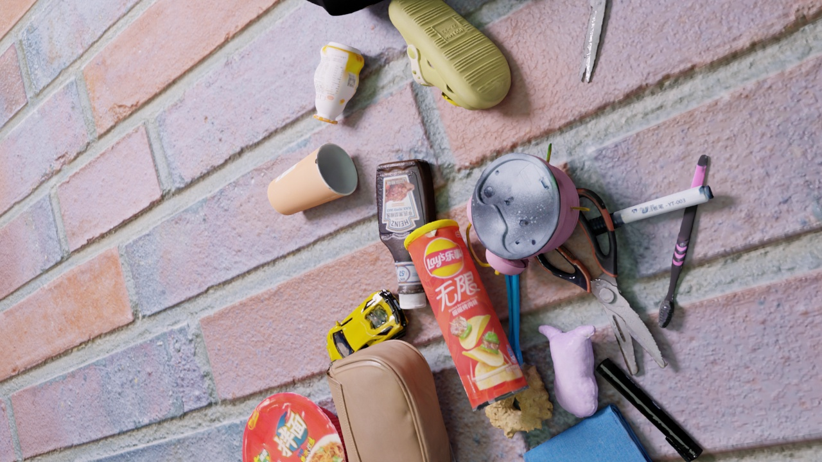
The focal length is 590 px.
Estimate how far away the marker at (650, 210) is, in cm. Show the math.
Edges: (591, 227), (711, 191)
True size parallel to the image plane ≈ 13.5 cm
Apparent size = sqrt((711 - 591)^2 + (227 - 191)^2) = 125 px
Depth = focal length * true size / apparent size = 590 * 13.5 / 125 = 63.7 cm
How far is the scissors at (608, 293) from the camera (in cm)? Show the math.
Edges: (579, 208), (638, 370)
True size parallel to the image plane ≈ 19.5 cm
Apparent size = sqrt((638 - 579)^2 + (370 - 208)^2) = 172 px
Depth = focal length * true size / apparent size = 590 * 19.5 / 172 = 66.9 cm
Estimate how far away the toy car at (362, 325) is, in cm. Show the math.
Edges: (326, 345), (405, 315)
True size parallel to the image plane ≈ 11.8 cm
Apparent size = sqrt((405 - 326)^2 + (345 - 315)^2) = 85 px
Depth = focal length * true size / apparent size = 590 * 11.8 / 85 = 81.9 cm
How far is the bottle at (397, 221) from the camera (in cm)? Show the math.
Edges: (403, 160), (413, 309)
True size parallel to the image plane ≈ 19.9 cm
Apparent size = sqrt((413 - 403)^2 + (309 - 160)^2) = 149 px
Depth = focal length * true size / apparent size = 590 * 19.9 / 149 = 78.8 cm
